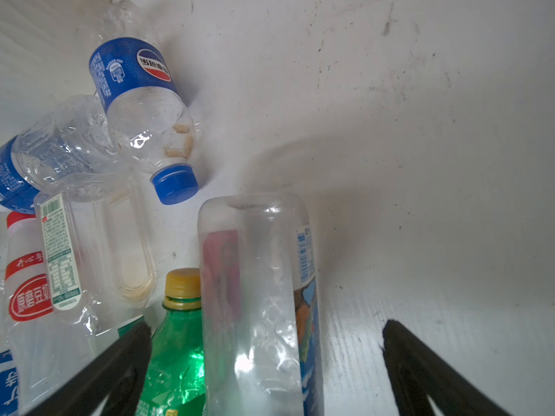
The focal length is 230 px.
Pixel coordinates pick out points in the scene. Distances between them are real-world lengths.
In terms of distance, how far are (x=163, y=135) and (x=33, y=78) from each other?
0.140 metres

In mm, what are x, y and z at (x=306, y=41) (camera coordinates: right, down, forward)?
(22, -122, 182)

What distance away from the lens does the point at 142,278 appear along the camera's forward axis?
0.676ft

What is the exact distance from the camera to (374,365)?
0.532 feet

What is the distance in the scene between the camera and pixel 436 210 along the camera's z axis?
156 mm

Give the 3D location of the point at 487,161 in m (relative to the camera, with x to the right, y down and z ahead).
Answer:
(0.129, -0.027, 0.150)

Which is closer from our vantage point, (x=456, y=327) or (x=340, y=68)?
(x=456, y=327)

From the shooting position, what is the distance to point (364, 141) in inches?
6.62

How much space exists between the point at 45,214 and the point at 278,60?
0.214m

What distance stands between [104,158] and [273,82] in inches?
5.74

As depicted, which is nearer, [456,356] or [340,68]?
[456,356]

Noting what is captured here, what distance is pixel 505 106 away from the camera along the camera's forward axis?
150mm

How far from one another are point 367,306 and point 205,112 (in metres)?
0.192

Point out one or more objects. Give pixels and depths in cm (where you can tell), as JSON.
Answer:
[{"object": "clear flat bottle", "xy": [96, 245]}, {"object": "clear blue-labelled bottle", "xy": [257, 288]}, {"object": "blue-capped bottle", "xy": [142, 100], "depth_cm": 15.9}]

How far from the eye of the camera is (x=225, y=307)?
0.129 meters

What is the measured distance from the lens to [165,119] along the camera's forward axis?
16.9cm

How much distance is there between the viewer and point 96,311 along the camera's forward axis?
0.551 ft
